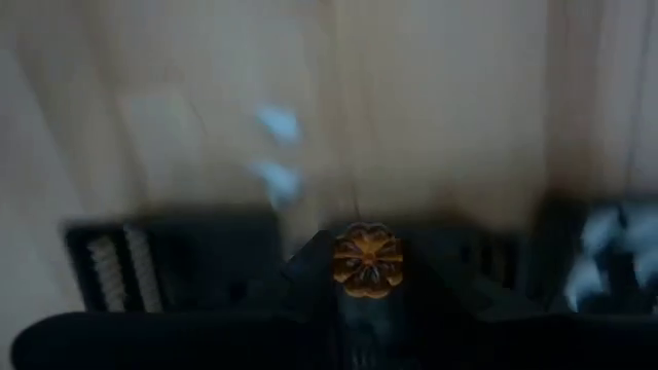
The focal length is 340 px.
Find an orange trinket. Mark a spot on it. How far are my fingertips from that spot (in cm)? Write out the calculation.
Where the fingertips would meet: at (363, 243), depth ≈ 10.9 cm
Orange trinket: at (366, 260), depth ≈ 10.2 cm
Ahead = object depth − fingertip depth = 10.2 − 10.9 = -0.7 cm
Right of the fingertips ≈ 0.0 cm
Down from the fingertips ≈ 0.4 cm
Straight-line distance = √(ahead² + right² + down²) = √((-0.7)² + 0.0² + 0.4²) = 0.8 cm
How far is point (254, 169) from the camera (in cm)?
20.6
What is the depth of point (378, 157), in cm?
20.1
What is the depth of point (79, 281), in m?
0.171
